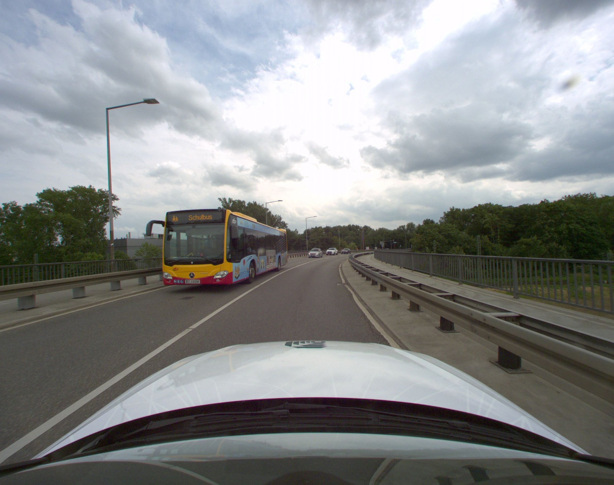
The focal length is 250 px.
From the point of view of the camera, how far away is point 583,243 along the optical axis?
72.7 m

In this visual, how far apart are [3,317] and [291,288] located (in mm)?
7253

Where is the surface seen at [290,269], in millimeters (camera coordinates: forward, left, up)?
(18082, 1217, -1981)

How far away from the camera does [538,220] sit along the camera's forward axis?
77.4m

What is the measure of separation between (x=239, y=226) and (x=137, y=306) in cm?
416

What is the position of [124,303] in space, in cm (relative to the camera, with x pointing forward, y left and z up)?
(682, 514, -169)

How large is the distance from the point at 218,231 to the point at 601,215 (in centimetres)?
11106

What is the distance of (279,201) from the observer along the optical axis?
37343mm

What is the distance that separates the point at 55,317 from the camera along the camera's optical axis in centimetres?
529

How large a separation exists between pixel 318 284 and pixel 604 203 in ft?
380

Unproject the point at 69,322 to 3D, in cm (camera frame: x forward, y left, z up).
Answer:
(498, 490, -164)

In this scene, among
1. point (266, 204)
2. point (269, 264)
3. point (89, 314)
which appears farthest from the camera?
point (266, 204)

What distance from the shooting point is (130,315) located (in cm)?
555

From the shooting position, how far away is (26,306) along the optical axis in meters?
5.87

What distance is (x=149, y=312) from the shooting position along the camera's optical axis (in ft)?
19.1

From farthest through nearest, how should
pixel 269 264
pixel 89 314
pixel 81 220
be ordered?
pixel 81 220 > pixel 269 264 > pixel 89 314

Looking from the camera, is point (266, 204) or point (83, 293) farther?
point (266, 204)

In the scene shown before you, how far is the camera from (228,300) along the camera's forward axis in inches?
284

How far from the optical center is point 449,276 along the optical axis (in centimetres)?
923

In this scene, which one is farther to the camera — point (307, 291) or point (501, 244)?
point (501, 244)

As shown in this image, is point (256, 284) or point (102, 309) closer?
point (102, 309)

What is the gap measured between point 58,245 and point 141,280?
322 feet

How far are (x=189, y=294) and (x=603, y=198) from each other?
12248 cm
